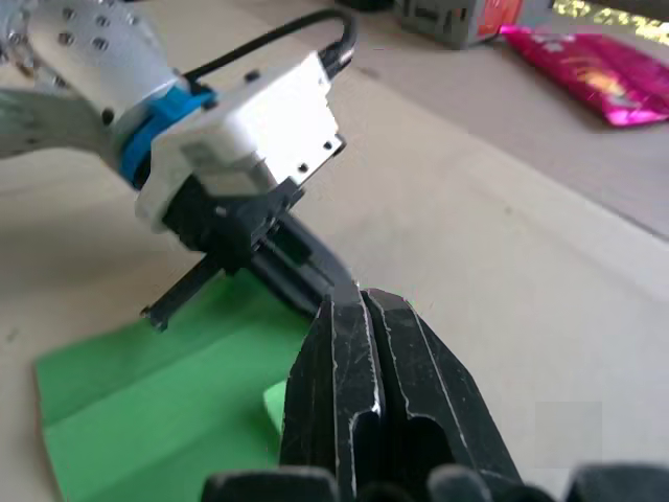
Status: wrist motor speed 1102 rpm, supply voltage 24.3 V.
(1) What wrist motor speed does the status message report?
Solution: The reported wrist motor speed is 1102 rpm.
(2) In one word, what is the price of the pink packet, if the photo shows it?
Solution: Unknown
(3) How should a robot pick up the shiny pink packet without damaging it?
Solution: Grip it gently by an edge so that the packet isn't crushed or torn.
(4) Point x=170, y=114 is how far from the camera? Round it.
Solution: about 7 in
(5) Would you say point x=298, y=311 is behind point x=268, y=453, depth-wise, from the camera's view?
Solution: yes
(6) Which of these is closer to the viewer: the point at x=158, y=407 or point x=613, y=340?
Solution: the point at x=158, y=407
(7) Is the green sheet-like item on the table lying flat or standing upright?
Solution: It is lying flat on the table.
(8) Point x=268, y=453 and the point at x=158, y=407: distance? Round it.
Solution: about 2 in
